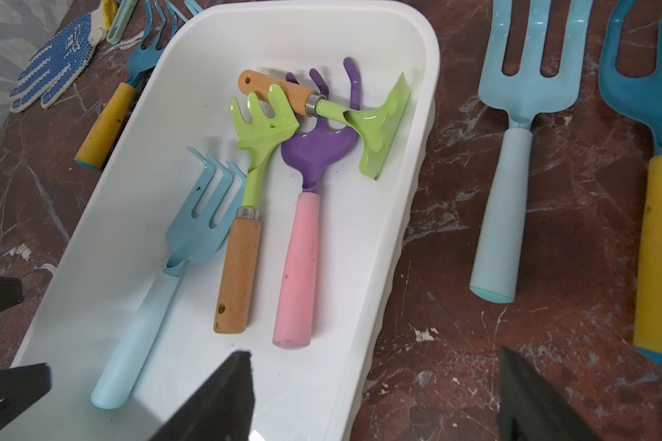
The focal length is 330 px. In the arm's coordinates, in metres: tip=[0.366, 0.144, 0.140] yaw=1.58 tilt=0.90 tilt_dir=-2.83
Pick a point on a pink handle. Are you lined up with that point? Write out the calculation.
Pink handle: at (298, 287)
Spot straight below the gripper: (445, 340)
Gap right in the image ≈ -0.094 m
Gap up in the image ≈ 0.030 m
Image right, in the arm's axes = (cos(yaw), sin(yaw)) = (cos(1.58), sin(1.58)) = (-0.009, 1.000)
Image up, in the arm's axes = (-sin(yaw), cos(yaw)) = (-1.000, -0.009)
Move = gap right * image right + gap up * image up = -0.094 * (-0.009, 1.000) + 0.030 * (-1.000, -0.009) = (-0.029, -0.094) m
New position = tip + move = (0.366, 0.144) + (-0.029, -0.094) = (0.337, 0.050) m
Distance to move = sqrt((-0.029)^2 + (-0.094)^2) = 0.098 m
Lined up (within 0.02 m)? 0.098 >= 0.02, so no
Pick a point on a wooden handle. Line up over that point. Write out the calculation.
Wooden handle: at (233, 307)
Spot straight below the gripper: (445, 340)
Gap right in the image ≈ -0.150 m
Gap up in the image ≈ 0.017 m
Image right, in the arm's axes = (cos(yaw), sin(yaw)) = (cos(1.58), sin(1.58)) = (-0.009, 1.000)
Image up, in the arm's axes = (-sin(yaw), cos(yaw)) = (-1.000, -0.009)
Move = gap right * image right + gap up * image up = -0.150 * (-0.009, 1.000) + 0.017 * (-1.000, -0.009) = (-0.016, -0.150) m
New position = tip + move = (0.366, 0.144) + (-0.016, -0.150) = (0.350, -0.006) m
Distance to move = sqrt((-0.016)^2 + (-0.150)^2) = 0.151 m
Lined up before the move (within 0.02 m)? 0.151 >= 0.02, so no
